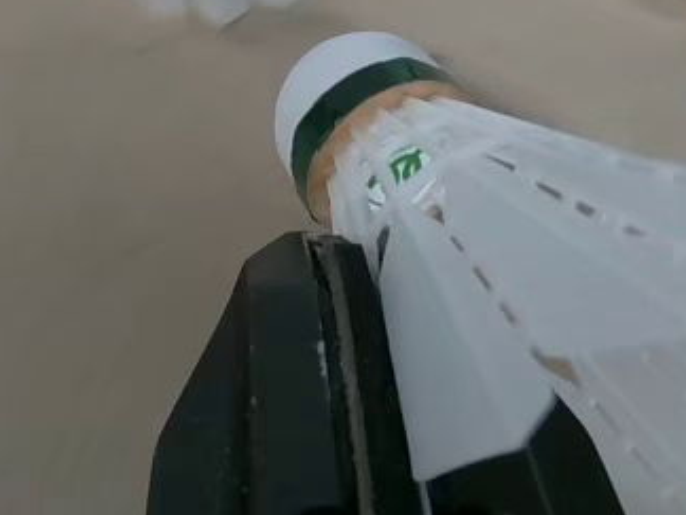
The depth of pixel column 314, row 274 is 0.077 m.
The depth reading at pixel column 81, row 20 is 0.130 m.
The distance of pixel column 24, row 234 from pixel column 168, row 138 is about 0.025 m.
